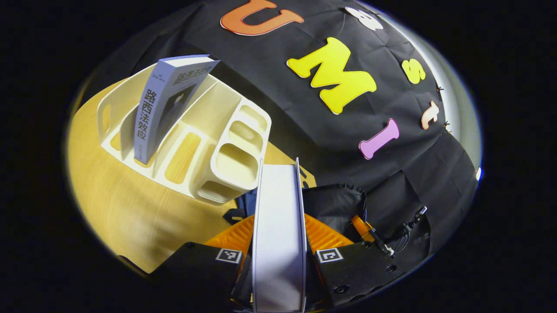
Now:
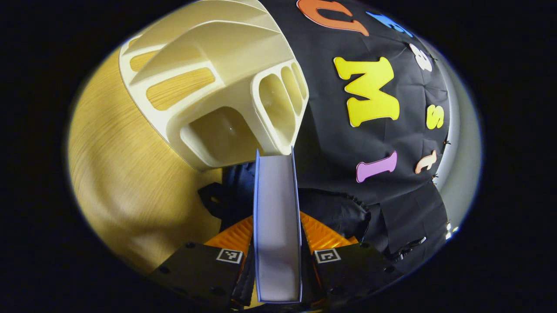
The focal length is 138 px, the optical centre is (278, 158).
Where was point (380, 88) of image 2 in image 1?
[344, 69]
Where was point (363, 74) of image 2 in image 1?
[320, 63]
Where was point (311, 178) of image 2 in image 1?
[325, 169]
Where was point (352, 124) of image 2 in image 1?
[335, 112]
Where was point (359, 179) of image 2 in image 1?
[368, 156]
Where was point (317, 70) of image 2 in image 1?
[278, 82]
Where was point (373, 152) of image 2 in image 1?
[369, 128]
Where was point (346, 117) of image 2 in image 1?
[326, 109]
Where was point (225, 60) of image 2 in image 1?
[199, 119]
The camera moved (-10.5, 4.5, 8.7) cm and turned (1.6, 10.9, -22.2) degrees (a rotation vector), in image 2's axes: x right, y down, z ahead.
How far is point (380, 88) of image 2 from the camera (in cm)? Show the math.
In image 1: (344, 69)
Lens distortion: too large to triangulate
Depth by eye ≈ 39.1 cm
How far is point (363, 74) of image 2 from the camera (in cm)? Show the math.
In image 1: (320, 63)
Lens distortion: too large to triangulate
Depth by eye ≈ 37.2 cm
